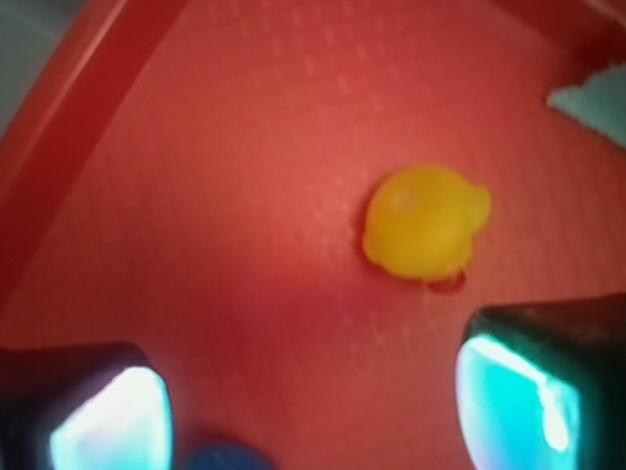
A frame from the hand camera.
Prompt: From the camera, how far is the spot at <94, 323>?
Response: I'd estimate 11.7cm.

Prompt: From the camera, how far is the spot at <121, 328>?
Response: I'd estimate 11.7cm.

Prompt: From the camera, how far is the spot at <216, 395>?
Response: I'd estimate 11.8cm.

